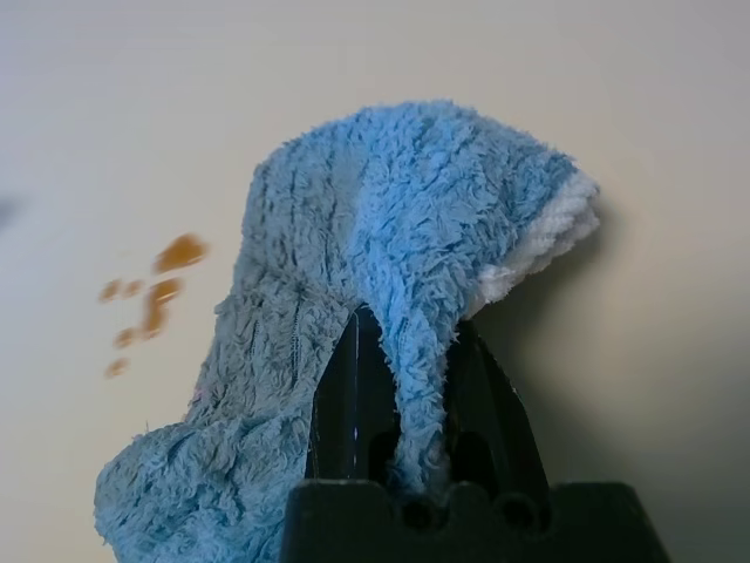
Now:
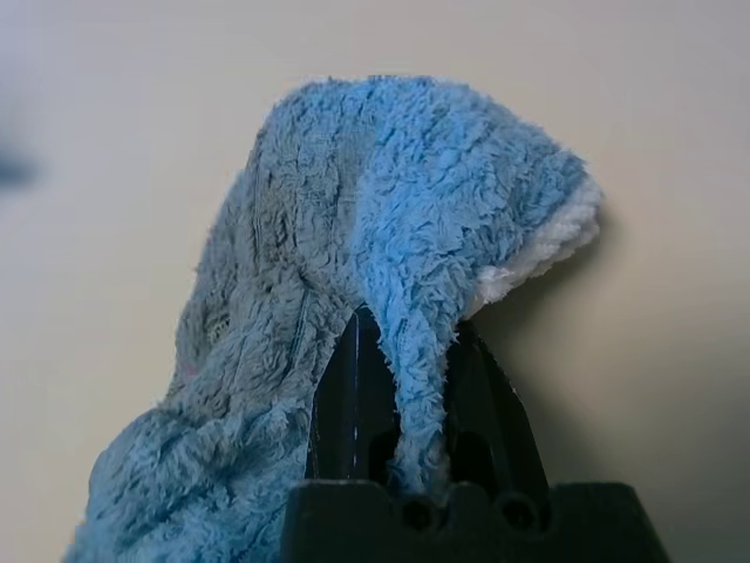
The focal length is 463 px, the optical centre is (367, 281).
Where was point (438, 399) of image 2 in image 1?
on the gripper
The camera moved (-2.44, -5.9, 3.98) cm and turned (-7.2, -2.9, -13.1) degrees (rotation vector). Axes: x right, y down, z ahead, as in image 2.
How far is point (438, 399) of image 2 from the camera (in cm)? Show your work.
In image 1: it moves with the camera, so can't triangulate
Depth ~ 8.7 cm
